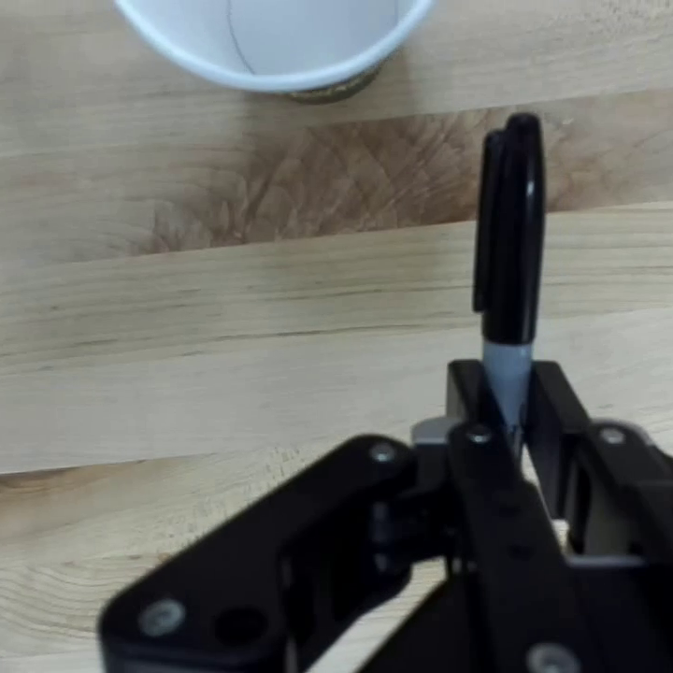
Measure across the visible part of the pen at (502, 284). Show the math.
Real size ~ 1.5 cm
Edges: (473, 283), (538, 287)
Size in the image = sqrt((538 - 473)**2 + (287 - 283)**2) = 65 px
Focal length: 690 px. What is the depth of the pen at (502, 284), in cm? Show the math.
Distance from the camera = focal length * real size / size in the image = 690 * 1.5 / 65 = 15.9 cm
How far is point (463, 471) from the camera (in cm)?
11.3
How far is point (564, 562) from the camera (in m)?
0.088
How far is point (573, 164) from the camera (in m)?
0.269
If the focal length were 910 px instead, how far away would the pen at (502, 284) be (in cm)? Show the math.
Distance from the camera = focal length * real size / size in the image = 910 * 1.5 / 65 = 21.0 cm
